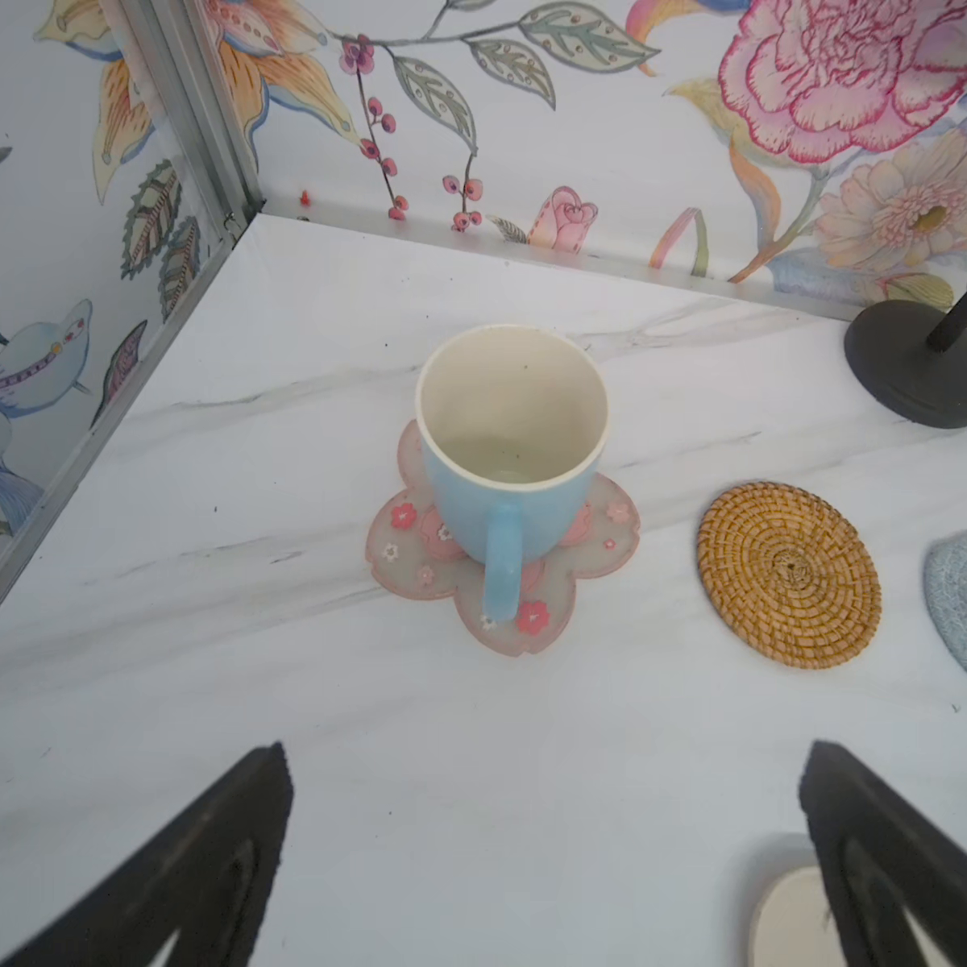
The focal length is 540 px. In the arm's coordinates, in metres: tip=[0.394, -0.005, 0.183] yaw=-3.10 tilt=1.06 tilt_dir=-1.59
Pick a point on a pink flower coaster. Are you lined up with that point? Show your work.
Pink flower coaster: pixel (393, 545)
Going straight down, the gripper lands at: (499, 830)
Offset right in the picture ≈ -0.064 m
Offset up in the picture ≈ 0.126 m
Picture right, in the arm's axes = (cos(yaw), sin(yaw)) = (cos(-3.10), sin(-3.10)) = (-0.999, -0.042)
Picture up, in the arm's axes = (-sin(yaw), cos(yaw)) = (0.042, -0.999)
Move = offset right × picture right + offset up × picture up = -0.064 × (-0.999, -0.042) + 0.126 × (0.042, -0.999) = (0.069, -0.123) m
New position = tip + move = (0.394, -0.005) + (0.069, -0.123) = (0.463, -0.128) m
Distance to move = √(0.069² + (-0.123)²) = 0.141 m
Lined up (within 0.02 m)? 0.141 ≥ 0.02, so no
